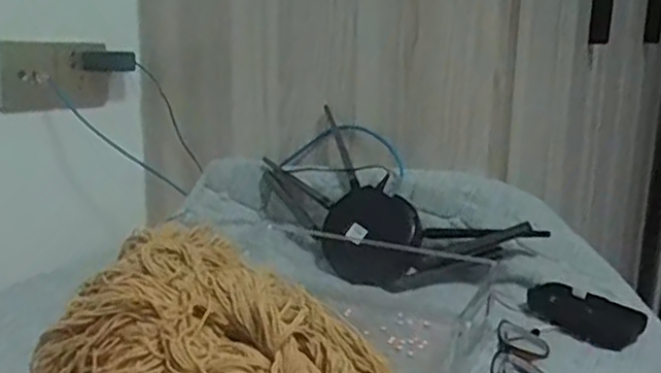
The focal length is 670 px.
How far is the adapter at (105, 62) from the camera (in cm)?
100.0
